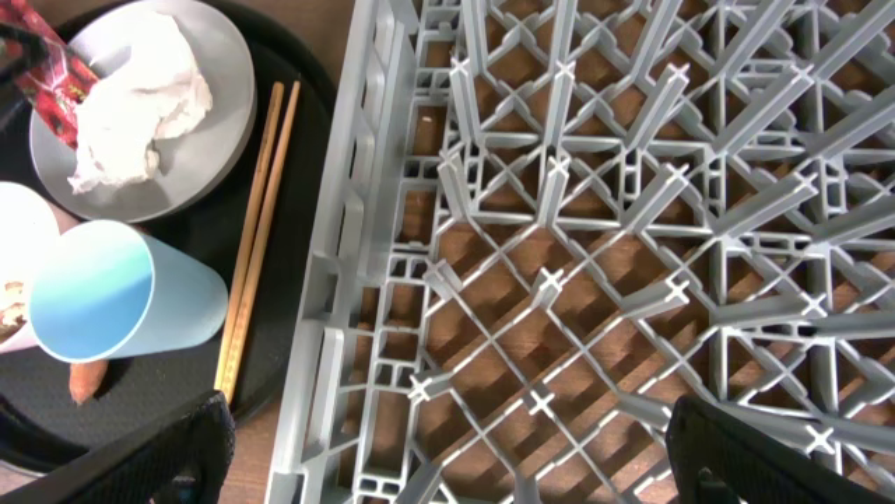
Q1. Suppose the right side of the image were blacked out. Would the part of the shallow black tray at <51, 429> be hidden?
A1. No

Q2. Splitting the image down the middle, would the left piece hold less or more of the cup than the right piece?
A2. More

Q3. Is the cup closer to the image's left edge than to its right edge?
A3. Yes

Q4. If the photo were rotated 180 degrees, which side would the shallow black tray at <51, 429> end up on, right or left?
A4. Right

